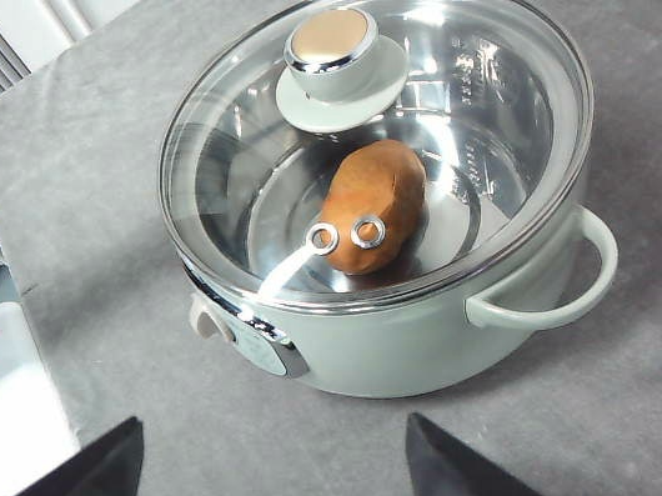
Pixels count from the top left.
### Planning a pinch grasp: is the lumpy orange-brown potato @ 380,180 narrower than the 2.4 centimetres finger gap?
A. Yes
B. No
B

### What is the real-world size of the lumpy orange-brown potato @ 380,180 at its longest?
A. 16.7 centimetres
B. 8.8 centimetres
B

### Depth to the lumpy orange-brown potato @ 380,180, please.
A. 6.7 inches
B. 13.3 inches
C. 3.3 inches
B

